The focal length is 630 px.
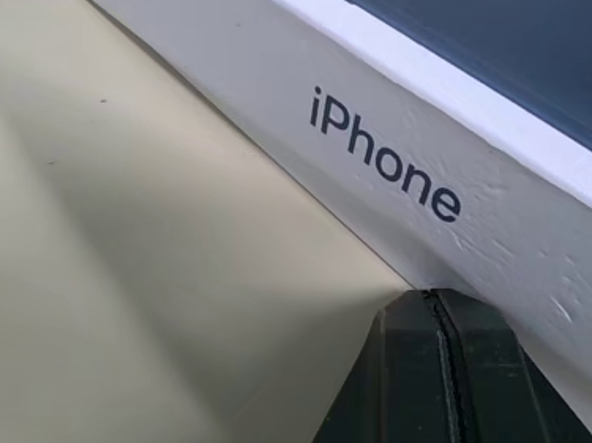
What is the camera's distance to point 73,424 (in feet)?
0.29

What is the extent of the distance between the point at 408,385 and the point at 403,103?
37mm

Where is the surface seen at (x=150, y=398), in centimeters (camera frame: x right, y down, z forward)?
(-2.1, 2.6, 9.3)

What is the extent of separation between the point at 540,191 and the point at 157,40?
8.6 centimetres

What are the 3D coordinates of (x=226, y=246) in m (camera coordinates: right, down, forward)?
(-0.012, 0.005, 0.112)

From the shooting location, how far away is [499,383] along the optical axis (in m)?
0.06

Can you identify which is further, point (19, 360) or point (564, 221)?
point (19, 360)

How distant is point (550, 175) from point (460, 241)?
0.062 feet

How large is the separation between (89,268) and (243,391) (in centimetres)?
3.3

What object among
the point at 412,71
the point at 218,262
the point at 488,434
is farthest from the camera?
the point at 218,262

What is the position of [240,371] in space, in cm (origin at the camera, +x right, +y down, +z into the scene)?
(-0.8, 2.3, 9.7)

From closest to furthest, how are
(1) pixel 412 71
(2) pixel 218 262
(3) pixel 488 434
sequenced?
(3) pixel 488 434, (1) pixel 412 71, (2) pixel 218 262

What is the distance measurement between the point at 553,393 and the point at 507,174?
2.6 centimetres

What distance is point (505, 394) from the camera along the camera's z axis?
6.3cm

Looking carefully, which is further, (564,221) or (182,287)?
(182,287)

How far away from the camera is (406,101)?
8.0 centimetres

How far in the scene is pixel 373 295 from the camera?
0.11 m

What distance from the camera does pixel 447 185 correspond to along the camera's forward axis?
0.08 meters

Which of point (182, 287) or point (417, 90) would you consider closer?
point (417, 90)

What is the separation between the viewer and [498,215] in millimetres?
77

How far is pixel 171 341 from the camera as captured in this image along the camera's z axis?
99 mm

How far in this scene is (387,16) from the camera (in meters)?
0.09
